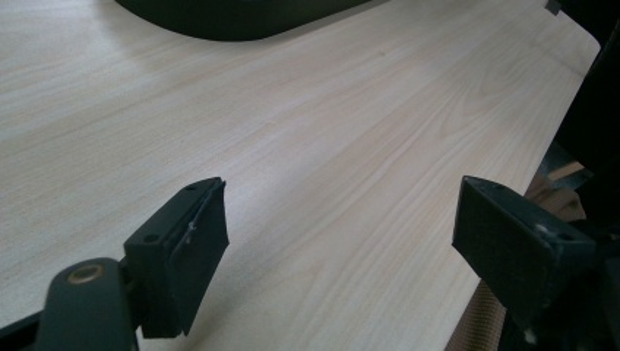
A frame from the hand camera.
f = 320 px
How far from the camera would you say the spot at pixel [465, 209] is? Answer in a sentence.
From the look of it, the spot at pixel [465, 209] is 91 millimeters from the camera.

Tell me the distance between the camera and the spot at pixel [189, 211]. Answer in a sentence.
In this image, the depth of the spot at pixel [189, 211] is roughly 78 millimeters.

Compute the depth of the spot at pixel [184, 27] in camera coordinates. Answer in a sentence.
The range from the camera to the spot at pixel [184, 27] is 188 millimeters.

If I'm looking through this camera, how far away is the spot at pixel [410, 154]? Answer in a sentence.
In this image, the depth of the spot at pixel [410, 154] is roughly 210 millimeters.

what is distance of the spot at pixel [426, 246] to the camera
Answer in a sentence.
The spot at pixel [426, 246] has a depth from the camera of 180 millimeters.

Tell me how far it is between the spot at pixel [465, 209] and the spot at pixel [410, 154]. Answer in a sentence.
The Euclidean distance from the spot at pixel [465, 209] to the spot at pixel [410, 154] measures 124 millimeters.

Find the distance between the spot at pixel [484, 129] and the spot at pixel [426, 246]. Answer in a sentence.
Taking depth into account, the spot at pixel [484, 129] and the spot at pixel [426, 246] are 129 millimeters apart.

